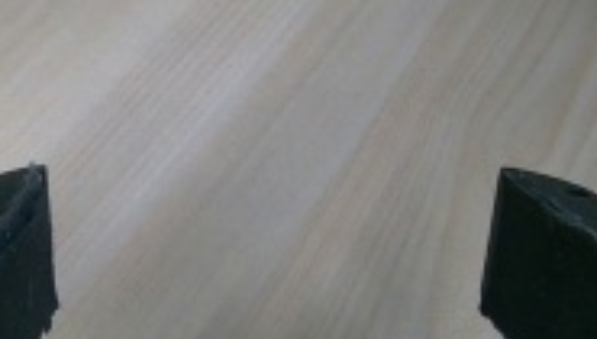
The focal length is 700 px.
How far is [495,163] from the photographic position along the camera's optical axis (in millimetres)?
170

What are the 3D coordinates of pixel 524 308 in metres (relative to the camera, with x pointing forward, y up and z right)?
(0.096, -0.018, 0.029)

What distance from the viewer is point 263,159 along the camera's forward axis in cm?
16.3

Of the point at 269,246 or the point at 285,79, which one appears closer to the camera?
the point at 269,246

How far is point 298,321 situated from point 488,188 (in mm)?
55

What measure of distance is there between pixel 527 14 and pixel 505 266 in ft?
0.384

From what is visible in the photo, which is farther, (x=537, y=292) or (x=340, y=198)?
(x=340, y=198)

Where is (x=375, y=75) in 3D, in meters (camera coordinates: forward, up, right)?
(0.181, 0.024, 0.019)

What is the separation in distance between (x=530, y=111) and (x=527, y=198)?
0.090 metres

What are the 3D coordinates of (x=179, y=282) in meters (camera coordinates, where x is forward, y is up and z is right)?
(0.144, -0.024, -0.025)

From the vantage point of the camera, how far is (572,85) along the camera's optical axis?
0.610 feet

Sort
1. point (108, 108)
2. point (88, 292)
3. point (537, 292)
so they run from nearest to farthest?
point (537, 292), point (88, 292), point (108, 108)

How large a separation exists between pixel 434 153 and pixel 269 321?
0.189 feet

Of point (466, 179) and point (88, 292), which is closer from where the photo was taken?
point (88, 292)

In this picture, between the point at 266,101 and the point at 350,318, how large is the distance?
2.26 inches

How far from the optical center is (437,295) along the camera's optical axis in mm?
150

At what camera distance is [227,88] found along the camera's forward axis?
0.568ft

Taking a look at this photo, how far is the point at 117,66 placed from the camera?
17.4cm

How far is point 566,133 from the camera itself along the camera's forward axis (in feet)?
0.581

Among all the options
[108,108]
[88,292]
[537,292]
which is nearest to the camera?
[537,292]

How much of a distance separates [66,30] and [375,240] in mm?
96

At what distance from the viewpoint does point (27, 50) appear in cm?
17.3

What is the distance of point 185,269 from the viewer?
14.6cm
